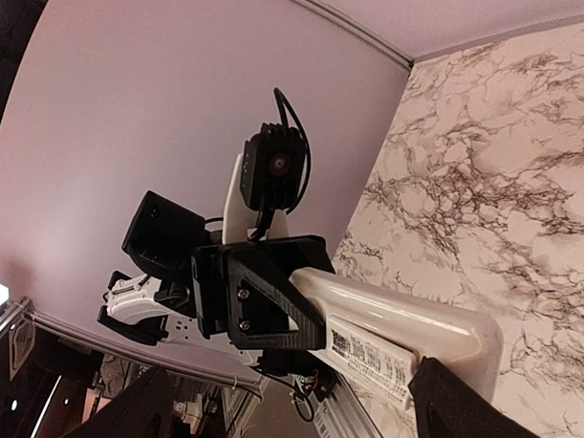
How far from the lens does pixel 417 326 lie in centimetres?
10.4

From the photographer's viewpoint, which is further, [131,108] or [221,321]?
[131,108]

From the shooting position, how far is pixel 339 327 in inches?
5.44

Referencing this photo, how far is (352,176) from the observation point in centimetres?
84.2

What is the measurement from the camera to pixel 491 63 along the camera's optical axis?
0.480 metres

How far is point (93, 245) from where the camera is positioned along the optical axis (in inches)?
27.89

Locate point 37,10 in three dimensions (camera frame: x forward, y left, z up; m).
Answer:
(2.047, 2.434, 2.007)

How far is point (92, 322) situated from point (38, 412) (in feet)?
15.269

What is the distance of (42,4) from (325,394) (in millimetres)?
3538

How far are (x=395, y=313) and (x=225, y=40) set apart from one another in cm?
76.5

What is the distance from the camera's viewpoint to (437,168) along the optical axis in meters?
0.553

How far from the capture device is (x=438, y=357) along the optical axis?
95 mm

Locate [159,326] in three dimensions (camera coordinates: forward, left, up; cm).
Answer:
(51.2, 22.6, -18.4)

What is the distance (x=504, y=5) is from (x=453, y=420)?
0.643 metres

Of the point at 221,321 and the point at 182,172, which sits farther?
the point at 182,172

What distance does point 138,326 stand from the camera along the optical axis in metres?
0.487

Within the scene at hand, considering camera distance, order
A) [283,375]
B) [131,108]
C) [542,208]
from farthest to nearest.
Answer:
1. [131,108]
2. [283,375]
3. [542,208]

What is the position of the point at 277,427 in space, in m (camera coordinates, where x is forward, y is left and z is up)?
(0.709, 0.034, -0.517)

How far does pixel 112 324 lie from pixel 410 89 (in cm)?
80.2

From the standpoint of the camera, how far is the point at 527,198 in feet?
1.174

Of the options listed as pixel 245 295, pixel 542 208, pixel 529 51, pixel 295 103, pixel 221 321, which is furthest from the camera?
pixel 295 103

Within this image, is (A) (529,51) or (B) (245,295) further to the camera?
(A) (529,51)

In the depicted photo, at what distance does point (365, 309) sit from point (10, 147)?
89.7 centimetres
